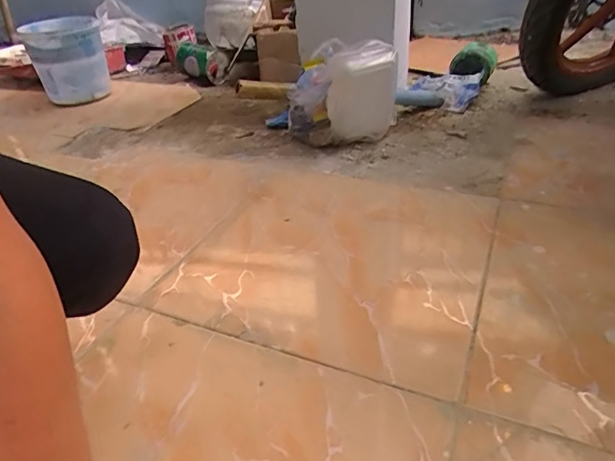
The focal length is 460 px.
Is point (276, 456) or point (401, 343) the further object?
point (401, 343)

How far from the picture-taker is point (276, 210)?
748mm

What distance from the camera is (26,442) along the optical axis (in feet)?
0.69

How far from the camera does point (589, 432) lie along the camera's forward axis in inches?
16.02

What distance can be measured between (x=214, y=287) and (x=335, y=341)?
19.5cm

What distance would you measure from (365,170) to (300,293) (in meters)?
0.36

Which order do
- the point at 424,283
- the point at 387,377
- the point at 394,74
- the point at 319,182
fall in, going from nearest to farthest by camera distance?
the point at 387,377
the point at 424,283
the point at 319,182
the point at 394,74

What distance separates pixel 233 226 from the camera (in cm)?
71.1

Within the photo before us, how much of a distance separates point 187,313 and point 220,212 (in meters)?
0.23

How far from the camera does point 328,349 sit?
507 millimetres

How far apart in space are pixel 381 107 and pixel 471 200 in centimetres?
29.4

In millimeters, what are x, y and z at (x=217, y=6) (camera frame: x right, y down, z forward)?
(-307, -762, 1555)

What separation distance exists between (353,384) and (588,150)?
709mm

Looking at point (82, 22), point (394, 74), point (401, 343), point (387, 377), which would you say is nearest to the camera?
point (387, 377)

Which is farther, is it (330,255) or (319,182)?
(319,182)

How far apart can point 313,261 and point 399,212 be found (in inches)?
7.86

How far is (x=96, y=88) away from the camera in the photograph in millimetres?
1281

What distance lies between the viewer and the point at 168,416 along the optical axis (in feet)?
1.48

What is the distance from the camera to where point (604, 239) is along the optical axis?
65.0 cm

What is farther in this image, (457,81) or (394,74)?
(457,81)

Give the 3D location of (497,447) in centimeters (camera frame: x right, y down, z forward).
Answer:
(16.8, 19.2, 40.4)

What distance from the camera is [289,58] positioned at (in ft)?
4.15

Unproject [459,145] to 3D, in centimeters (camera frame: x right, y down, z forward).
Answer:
(30.4, -16.9, 91.1)
